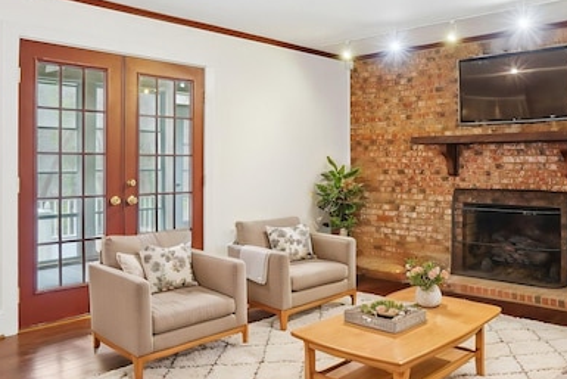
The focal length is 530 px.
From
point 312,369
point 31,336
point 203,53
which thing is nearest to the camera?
point 312,369

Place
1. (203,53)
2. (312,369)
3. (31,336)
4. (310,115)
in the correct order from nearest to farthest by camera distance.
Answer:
(312,369), (31,336), (203,53), (310,115)

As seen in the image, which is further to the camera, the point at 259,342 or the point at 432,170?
the point at 432,170

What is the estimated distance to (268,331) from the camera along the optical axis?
4.16m

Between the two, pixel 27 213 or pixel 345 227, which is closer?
pixel 27 213

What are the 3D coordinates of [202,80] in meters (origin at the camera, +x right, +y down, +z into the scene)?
(-0.78, -1.07, 5.28)

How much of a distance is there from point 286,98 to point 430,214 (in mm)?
2101

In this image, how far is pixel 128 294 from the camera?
10.8ft

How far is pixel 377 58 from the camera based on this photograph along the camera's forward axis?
21.0ft

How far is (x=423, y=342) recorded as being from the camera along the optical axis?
2.75m

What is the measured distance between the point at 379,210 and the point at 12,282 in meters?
3.94

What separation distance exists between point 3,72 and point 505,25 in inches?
173

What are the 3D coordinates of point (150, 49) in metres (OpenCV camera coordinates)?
(-1.17, -1.25, 4.83)

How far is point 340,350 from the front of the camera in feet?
8.87

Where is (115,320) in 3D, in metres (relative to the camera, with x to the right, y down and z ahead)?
(-1.04, 0.82, 3.44)

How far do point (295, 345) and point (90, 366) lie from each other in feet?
4.41

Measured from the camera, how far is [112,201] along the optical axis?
470cm

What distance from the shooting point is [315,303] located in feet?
14.8

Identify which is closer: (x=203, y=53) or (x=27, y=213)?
(x=27, y=213)

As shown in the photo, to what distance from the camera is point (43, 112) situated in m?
4.35

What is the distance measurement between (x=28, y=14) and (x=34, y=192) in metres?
1.36

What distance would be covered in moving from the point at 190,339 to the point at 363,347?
4.27ft

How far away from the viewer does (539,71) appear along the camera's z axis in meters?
4.97
